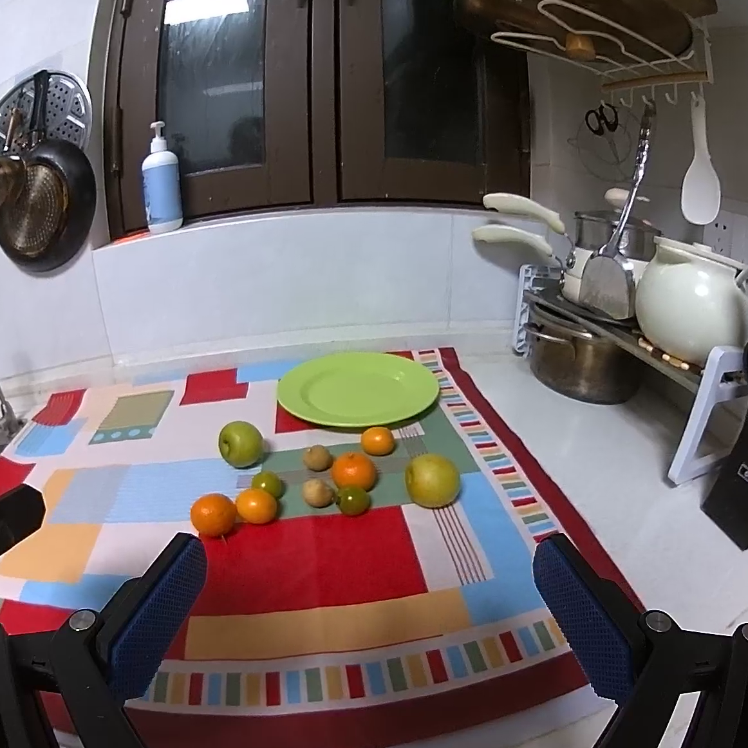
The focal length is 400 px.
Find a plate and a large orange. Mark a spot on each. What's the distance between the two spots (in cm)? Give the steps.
Plate: pixel (341, 388), depth ≈ 55.9 cm
Large orange: pixel (352, 469), depth ≈ 36.4 cm
Difference across the image ≈ 9.2 cm
Depth difference = 55.9 − 36.4 = 19.5 cm
Straight-line distance = √(difference across the image² + depth difference²) = √(9.2² + 19.5²) = 21.6 cm
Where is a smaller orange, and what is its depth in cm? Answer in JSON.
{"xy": [255, 504], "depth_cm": 33.0}
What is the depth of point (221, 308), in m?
0.582
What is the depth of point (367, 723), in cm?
18.7
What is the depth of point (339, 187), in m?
0.582
